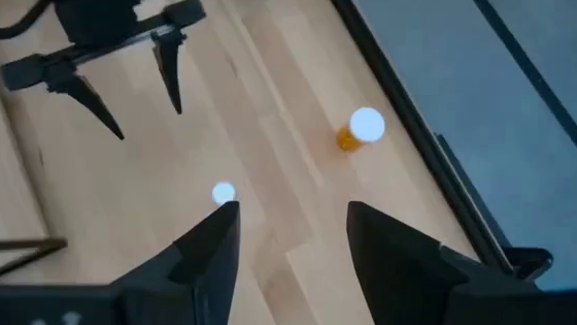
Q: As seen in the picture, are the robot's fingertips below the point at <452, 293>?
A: No.
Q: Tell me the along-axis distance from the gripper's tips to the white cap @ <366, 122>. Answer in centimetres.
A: The white cap @ <366, 122> is 31.5 cm ahead.
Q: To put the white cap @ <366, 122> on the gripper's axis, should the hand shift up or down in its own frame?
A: Move the gripper down.
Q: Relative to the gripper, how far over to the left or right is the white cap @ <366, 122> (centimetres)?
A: My estimate is 12.6 cm right.
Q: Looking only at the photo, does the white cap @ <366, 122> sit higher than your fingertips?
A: Yes.
